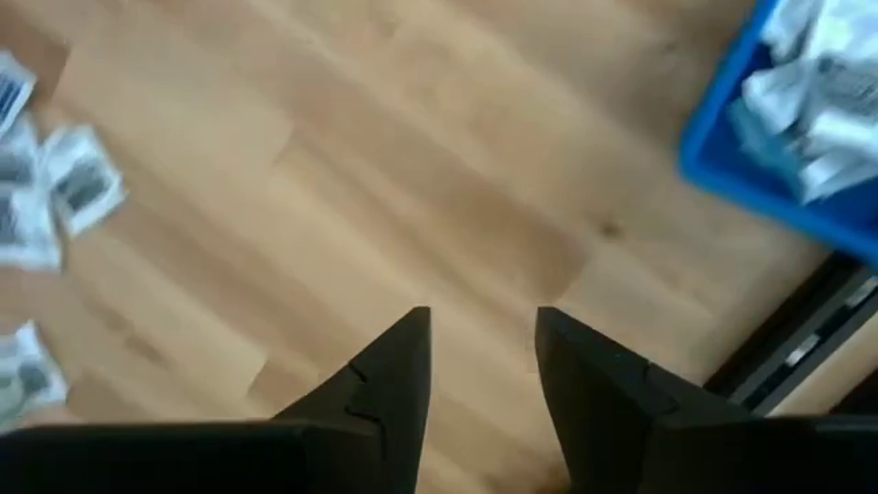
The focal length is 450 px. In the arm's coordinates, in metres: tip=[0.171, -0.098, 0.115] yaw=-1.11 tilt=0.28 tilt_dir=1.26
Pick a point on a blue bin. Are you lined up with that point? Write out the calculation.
Blue bin: pixel (803, 125)
Spot straight below the gripper: (517, 241)
Gap right in the picture ≈ 0.106 m
Gap up in the picture ≈ 0.054 m
Picture right, in the arm's axes = (cos(yaw), sin(yaw)) = (cos(-1.11), sin(-1.11)) = (0.445, -0.896)
Picture up, in the arm's axes = (-sin(yaw), cos(yaw)) = (0.896, 0.445)
Move = gap right × picture right + gap up × picture up = 0.106 × (0.445, -0.896) + 0.054 × (0.896, 0.445) = (0.096, -0.071) m
Goal = tip + move = (0.171, -0.098) + (0.096, -0.071) = (0.267, -0.169) m
Length of the move = √(0.096² + (-0.071)²) = 0.119 m
Lined up (within 0.02 m)? 0.119 ≥ 0.02, so no
